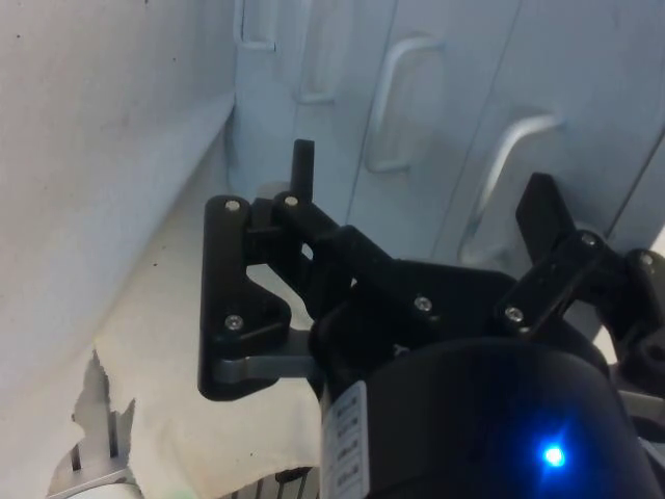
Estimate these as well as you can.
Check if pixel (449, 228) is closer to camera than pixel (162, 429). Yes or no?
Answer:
Yes.
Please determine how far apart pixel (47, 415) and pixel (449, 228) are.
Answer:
Best guess: 46.8 cm.
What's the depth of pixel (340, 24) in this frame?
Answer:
Roughly 34.0 cm.
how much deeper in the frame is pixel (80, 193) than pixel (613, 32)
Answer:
Looks like 27.5 cm.
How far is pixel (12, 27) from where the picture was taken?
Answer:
I'd say 38.9 cm.
